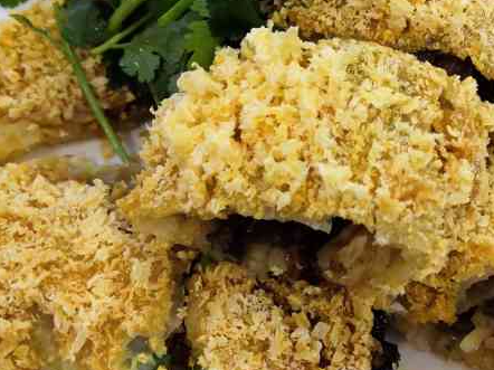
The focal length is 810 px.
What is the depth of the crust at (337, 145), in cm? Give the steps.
Endpoints: (157, 108), (475, 193)
Actual size ≈ 6.5 cm
Size in pixels = √((475 − 157)² + (193 − 108)²) = 329 px
Depth = focal length × actual size / size in pixels = 810 × 6.5 / 329 = 16.0 cm
